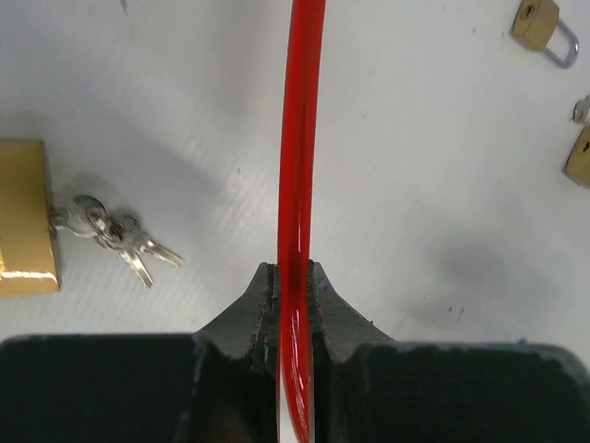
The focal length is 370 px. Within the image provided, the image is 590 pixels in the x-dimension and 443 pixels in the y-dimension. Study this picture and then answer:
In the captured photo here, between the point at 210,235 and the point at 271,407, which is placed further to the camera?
the point at 210,235

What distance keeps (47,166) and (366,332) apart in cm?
15.7

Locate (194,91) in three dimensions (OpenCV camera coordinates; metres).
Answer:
(-0.049, -0.063, 0.181)

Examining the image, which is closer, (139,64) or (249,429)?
(249,429)

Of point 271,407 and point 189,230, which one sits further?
point 189,230

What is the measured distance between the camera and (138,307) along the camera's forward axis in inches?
7.82

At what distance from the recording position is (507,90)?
0.269m

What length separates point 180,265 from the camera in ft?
0.662

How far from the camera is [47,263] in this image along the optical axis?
162mm

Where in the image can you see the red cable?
(297,164)

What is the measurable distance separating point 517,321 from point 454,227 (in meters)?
0.155

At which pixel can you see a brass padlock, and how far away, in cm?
[19, 221], 15.1 cm

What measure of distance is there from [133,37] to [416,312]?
0.859 ft

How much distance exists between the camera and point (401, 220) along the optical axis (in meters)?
0.260

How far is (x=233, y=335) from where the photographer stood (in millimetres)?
76

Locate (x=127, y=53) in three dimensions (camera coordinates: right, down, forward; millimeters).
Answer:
(-75, -74, 165)

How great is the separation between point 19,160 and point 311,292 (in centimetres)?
13.2

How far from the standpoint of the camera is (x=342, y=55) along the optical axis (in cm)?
20.8

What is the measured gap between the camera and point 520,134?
0.288 meters
